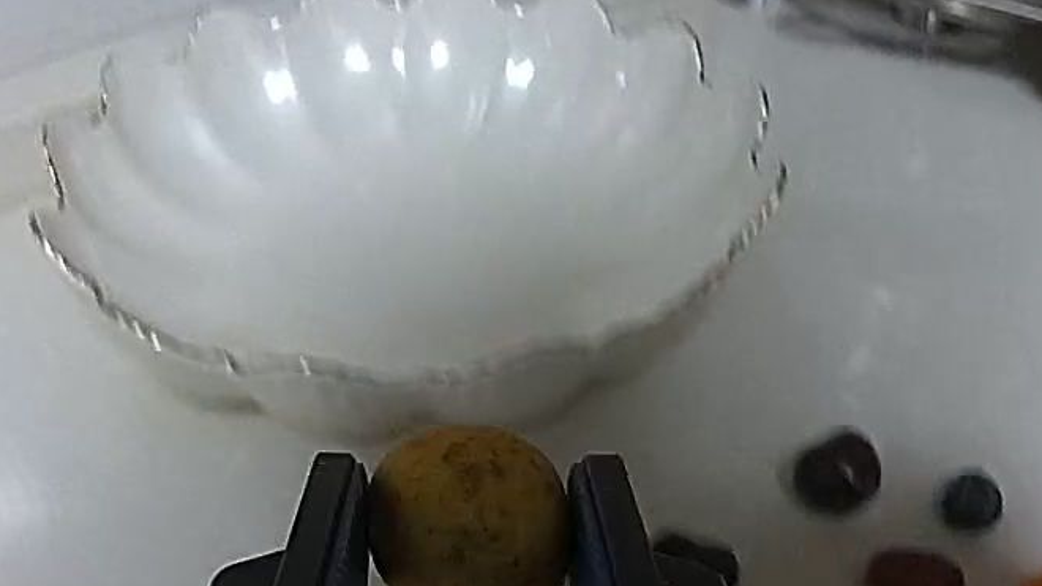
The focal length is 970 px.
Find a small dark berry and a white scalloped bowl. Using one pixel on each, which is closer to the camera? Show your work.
Small dark berry: at (840, 469), depth: about 28.5 cm
White scalloped bowl: at (349, 212), depth: about 42.7 cm
Comparison: 28.5 < 42.7
Closer to the camera: small dark berry
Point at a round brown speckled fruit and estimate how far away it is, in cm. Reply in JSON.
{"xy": [472, 540], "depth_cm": 10.9}
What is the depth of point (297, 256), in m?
0.401
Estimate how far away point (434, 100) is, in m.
0.471
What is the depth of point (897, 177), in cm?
45.6
